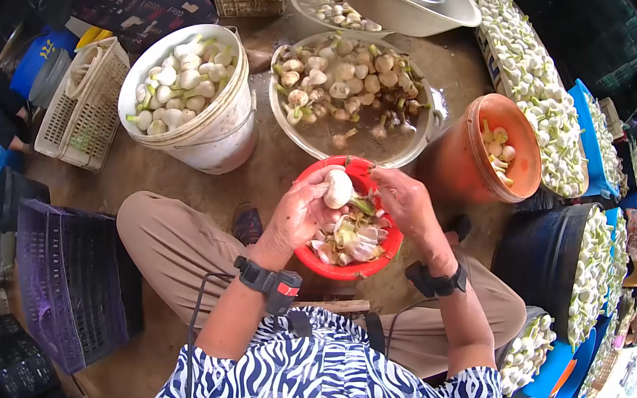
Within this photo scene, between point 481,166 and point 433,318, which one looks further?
point 481,166

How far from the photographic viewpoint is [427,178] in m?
0.805

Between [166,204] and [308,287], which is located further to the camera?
[308,287]

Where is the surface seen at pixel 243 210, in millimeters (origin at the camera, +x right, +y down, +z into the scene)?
(-227, 35, 703)

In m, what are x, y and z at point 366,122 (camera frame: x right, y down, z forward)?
(0.147, -0.236, 0.703)

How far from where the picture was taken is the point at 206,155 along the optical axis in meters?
0.538

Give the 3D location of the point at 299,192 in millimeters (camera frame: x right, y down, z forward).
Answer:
(-27, -9, 338)

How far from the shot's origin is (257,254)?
339mm

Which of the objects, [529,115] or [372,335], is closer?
[372,335]

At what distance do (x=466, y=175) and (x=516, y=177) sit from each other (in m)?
0.236

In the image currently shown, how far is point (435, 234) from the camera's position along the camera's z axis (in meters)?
0.310

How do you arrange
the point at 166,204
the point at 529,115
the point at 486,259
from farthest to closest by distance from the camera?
the point at 486,259 > the point at 529,115 > the point at 166,204

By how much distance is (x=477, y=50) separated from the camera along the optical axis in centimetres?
102.4

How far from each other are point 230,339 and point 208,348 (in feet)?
0.143

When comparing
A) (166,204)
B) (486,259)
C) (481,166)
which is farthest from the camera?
(486,259)

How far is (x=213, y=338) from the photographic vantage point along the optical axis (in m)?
0.294

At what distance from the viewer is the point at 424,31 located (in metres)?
0.520

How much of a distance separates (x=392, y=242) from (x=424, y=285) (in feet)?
0.678

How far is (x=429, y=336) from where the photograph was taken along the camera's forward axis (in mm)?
399

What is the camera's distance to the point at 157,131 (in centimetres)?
43.1

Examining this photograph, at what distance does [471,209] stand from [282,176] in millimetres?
757

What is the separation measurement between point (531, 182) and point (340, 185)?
0.644 metres

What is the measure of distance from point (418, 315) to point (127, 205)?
2.006 ft
